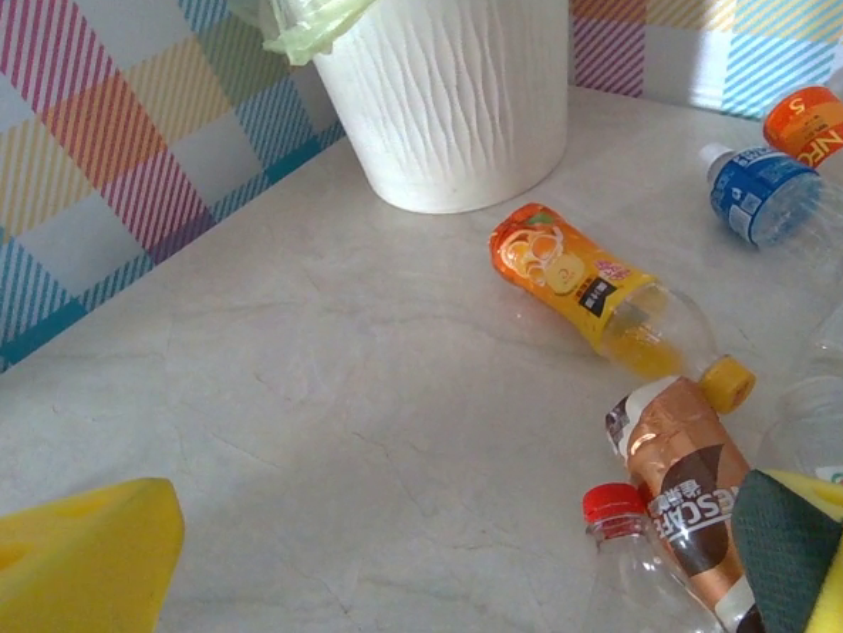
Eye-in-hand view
Sweeping your eyes across this photo in one direction, from which side, left or right, should you start so that the blue bottle seen at (761, 194) is seen before the orange bottle seen at (590, 285)?
=> right
If you tore the picture into two strips with a vertical tear separating the blue bottle seen at (761, 194) from the orange bottle seen at (590, 285), which strip would the orange bottle seen at (590, 285) be on, the left or right strip?
=> left
Pulled directly away from the camera, would the brown bottle seen at (683, 498) lead the way ahead of the blue bottle seen at (761, 194)?
=> no
To bring the camera into contact with one of the blue bottle seen at (761, 194) or the brown bottle seen at (683, 498), which needs more travel?
=> the blue bottle
Sweeping your gaze up the frame from its lower edge, which would you notice first, the orange bottle seen at (590, 285) or the brown bottle seen at (683, 498)?
=> the brown bottle
